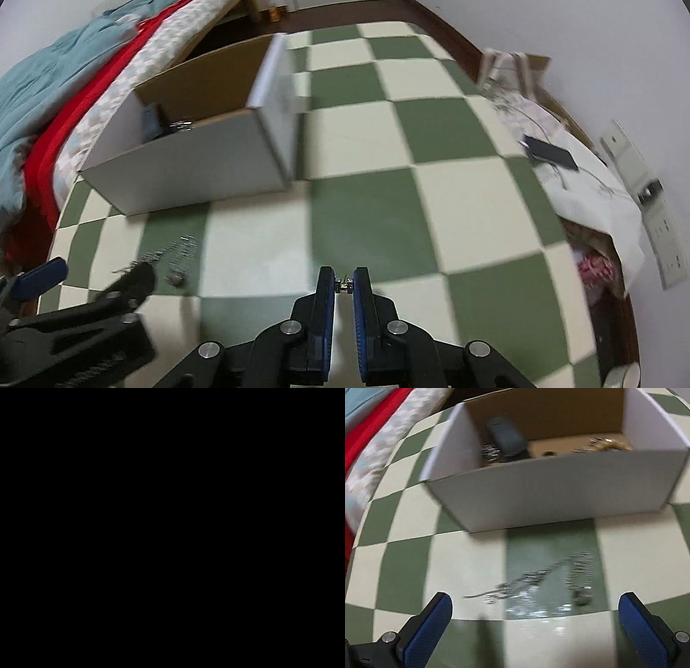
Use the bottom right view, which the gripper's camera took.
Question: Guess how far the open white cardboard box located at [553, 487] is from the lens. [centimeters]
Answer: 12.2 cm

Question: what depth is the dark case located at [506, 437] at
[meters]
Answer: 0.151 m

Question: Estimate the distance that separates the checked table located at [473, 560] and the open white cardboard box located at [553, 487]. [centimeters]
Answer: 8.5 cm

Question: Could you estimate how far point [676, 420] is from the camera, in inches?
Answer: 7.4 in

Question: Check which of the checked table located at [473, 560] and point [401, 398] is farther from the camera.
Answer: point [401, 398]

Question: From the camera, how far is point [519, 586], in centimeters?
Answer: 14.0 cm

